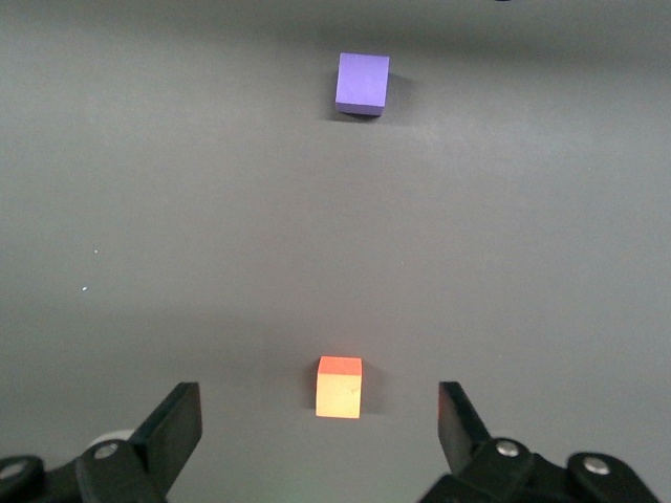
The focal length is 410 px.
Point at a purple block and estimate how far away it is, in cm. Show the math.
Position in the image: (362, 72)
Edges: (338, 81), (386, 86)
Apparent span = √((386 − 338)² + (86 − 81)²) = 48 px
Actual span ≈ 5.9 cm
Depth = focal length × actual span / apparent span = 410 × 5.9 / 48 = 50.4 cm
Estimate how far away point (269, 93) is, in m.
0.56
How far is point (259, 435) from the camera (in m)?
0.63
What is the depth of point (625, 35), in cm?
53.0
